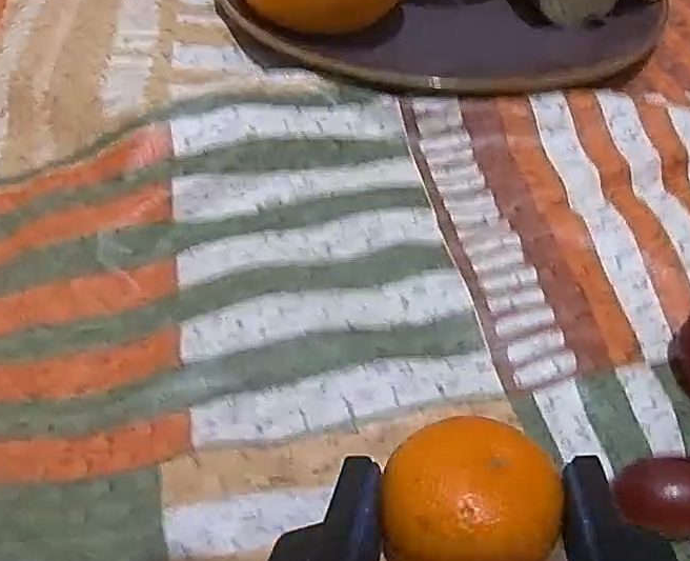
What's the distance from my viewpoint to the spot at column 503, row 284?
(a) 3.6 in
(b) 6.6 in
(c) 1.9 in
(b) 6.6 in
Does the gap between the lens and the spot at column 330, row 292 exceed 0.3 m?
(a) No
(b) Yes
(a) No
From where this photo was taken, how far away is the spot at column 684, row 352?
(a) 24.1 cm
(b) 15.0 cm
(b) 15.0 cm
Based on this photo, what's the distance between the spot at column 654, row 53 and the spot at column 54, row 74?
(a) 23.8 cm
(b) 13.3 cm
(a) 23.8 cm
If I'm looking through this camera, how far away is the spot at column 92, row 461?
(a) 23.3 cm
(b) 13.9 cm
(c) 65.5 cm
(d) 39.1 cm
(b) 13.9 cm
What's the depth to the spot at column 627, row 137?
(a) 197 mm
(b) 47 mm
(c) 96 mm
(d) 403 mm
(a) 197 mm
